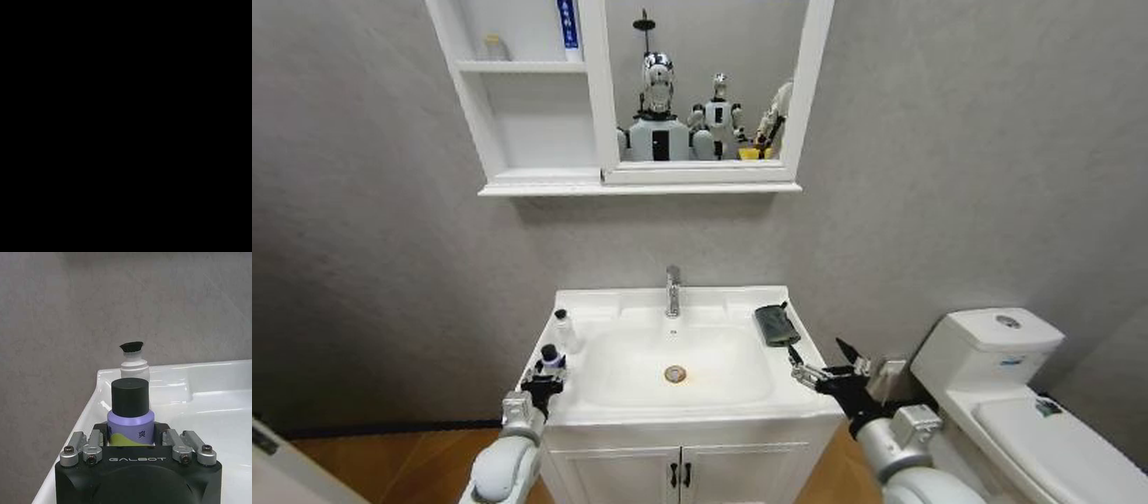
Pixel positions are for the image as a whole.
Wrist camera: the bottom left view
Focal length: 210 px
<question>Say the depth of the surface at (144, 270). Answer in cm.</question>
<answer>approx. 46.0 cm</answer>
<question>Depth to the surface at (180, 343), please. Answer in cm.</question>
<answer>approx. 50.0 cm</answer>
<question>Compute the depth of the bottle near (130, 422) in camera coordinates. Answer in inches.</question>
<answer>approx. 7.2 in</answer>
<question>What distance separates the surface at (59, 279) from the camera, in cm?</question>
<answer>approx. 46.7 cm</answer>
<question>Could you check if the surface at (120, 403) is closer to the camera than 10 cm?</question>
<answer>no</answer>
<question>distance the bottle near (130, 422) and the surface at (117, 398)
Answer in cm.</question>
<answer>approx. 2.4 cm</answer>
